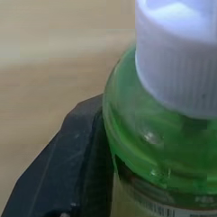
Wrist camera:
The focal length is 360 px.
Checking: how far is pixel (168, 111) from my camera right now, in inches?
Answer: 2.5 inches
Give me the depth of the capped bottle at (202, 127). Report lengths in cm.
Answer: 6.3 centimetres
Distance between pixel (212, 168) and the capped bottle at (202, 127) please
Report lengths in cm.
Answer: 0.9 centimetres
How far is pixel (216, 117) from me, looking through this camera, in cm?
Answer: 6.1 centimetres
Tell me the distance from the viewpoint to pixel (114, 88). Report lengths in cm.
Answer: 7.4 centimetres
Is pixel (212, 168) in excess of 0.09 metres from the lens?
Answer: no
